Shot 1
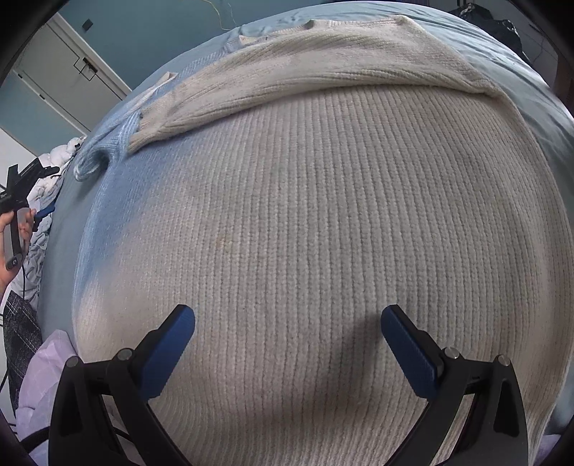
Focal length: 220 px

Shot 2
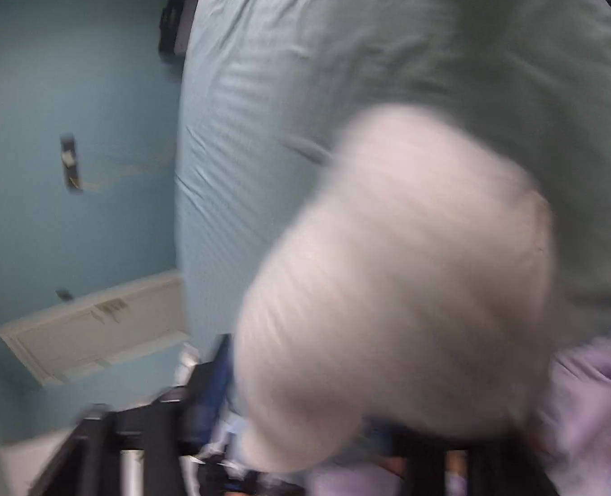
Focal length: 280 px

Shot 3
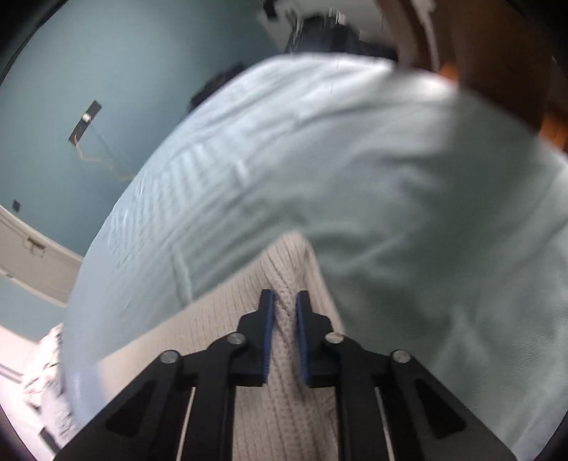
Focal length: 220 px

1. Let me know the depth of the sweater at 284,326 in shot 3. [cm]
12.1
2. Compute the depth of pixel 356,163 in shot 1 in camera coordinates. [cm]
13.2
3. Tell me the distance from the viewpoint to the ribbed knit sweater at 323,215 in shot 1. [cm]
12.8
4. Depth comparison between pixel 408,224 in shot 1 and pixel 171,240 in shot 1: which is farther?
pixel 171,240 in shot 1
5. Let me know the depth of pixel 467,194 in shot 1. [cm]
10.4
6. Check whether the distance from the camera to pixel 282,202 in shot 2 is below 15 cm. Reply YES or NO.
NO
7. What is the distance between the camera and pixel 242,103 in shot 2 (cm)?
33.5
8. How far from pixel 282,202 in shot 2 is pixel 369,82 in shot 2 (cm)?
16.4
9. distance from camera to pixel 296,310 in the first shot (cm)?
11.7
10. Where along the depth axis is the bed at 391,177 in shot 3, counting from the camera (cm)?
18.0
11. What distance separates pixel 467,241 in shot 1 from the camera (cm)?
9.7
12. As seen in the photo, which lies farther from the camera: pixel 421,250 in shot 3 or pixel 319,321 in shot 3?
pixel 421,250 in shot 3
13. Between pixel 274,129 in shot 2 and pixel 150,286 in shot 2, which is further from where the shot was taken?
pixel 150,286 in shot 2
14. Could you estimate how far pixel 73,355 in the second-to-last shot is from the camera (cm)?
173.0
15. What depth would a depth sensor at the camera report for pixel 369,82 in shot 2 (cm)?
18.9
